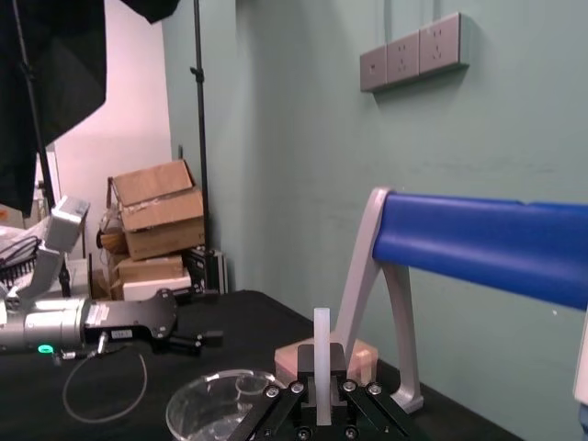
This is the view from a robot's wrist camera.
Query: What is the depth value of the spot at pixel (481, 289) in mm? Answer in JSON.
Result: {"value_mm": 692}
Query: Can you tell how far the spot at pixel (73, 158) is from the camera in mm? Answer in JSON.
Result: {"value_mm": 2231}
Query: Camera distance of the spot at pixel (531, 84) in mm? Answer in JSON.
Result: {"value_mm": 586}
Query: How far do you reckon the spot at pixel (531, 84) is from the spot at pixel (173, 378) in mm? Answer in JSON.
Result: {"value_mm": 724}
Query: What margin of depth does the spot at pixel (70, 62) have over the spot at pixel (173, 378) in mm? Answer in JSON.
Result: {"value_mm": 582}
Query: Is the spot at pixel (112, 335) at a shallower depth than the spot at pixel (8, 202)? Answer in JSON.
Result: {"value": true}
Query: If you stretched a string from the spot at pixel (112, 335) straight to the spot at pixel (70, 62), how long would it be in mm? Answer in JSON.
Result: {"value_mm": 1061}
